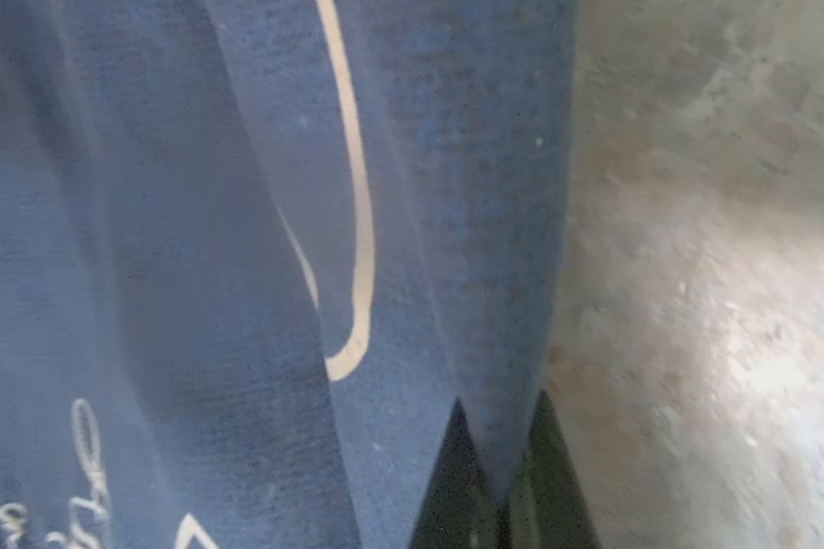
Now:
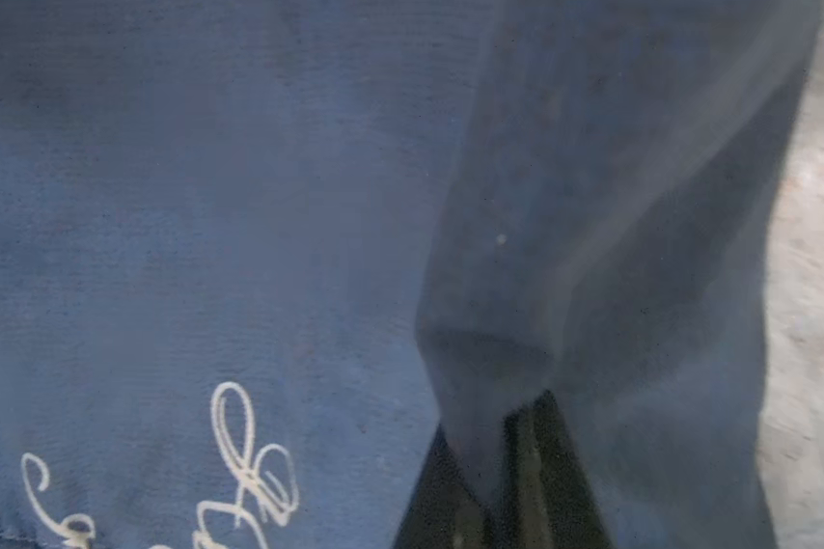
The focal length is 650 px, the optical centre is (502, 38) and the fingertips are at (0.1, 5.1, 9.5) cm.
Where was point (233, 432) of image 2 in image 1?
[85, 440]
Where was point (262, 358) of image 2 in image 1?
[95, 380]
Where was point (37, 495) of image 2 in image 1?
out of view
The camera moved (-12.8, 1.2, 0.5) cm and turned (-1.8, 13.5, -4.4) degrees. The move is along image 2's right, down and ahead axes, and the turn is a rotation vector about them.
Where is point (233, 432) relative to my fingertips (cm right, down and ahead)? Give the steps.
In image 1: (85, 440)
Lens distortion: small
Corrected for the turn = (85, 440) rotated by (1.8, -13.5, 4.4) degrees = (-201, 450)
Disparity in x = -201 − 233 = -434 px
Pixels from centre = -201 − 502 = -703 px
Depth = (focal length × move right − pixels from centre × move ahead) / disparity = (650 × (-12.8) − (-703) × 0.5) / (-434) = (-8320 − (-351.5)) / (-434) = -7968.5 / (-434) = 18.4 cm
Right of the camera ≈ -7.6 cm
Down from the camera ≈ 10.4 cm
From the fingertips = (right, down, depth) − fingertips = (-7.6, 10.4, 18.4) − (0.1, 5.1, 9.5) = (-7.7, 5.3, 8.9) cm
If I closed now, would that point be between the fingertips? no
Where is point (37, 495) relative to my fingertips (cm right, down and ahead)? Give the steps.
In image 1: out of view, so can't triangulate
Estimated depth ≈ 19.3 cm
Right of the camera ≈ -13.8 cm
Down from the camera ≈ 12.7 cm
From the fingertips = (right, down, depth) − fingertips = (-13.8, 12.7, 19.3) − (0.1, 5.1, 9.5) = (-13.9, 7.6, 9.8) cm
If I closed now, would that point be between the fingertips? no
